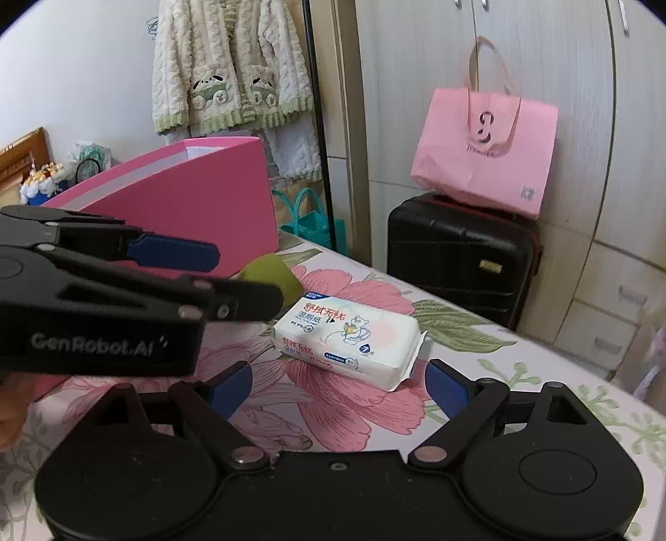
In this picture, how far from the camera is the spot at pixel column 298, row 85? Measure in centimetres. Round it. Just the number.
88
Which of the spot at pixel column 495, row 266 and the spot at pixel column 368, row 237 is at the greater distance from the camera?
spot at pixel column 368, row 237
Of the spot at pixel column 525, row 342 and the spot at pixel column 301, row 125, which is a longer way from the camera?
spot at pixel column 301, row 125
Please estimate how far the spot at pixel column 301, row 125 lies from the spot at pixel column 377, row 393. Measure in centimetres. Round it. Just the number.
115
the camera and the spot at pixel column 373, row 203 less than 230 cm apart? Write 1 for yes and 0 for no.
1
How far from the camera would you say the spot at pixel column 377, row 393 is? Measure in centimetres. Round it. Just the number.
16
